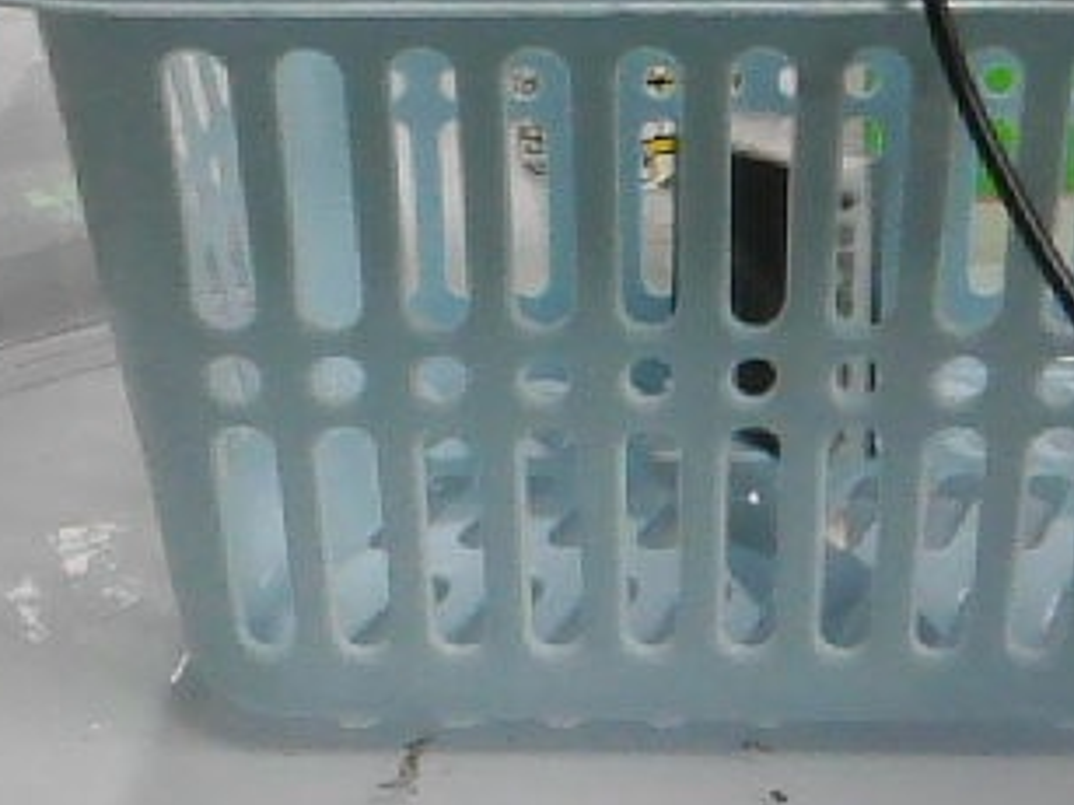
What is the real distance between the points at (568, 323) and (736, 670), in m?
0.08
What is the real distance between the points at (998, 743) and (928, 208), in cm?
12.9
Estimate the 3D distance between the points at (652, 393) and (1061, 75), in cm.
9.3
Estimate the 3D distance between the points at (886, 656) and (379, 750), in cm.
10.8
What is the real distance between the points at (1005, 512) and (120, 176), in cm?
17.3
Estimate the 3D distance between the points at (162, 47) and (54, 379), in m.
0.26
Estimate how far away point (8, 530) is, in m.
0.44
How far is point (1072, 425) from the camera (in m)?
0.32
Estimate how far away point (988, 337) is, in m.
0.31
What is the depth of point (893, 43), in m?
0.28
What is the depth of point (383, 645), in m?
0.34
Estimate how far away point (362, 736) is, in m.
0.36
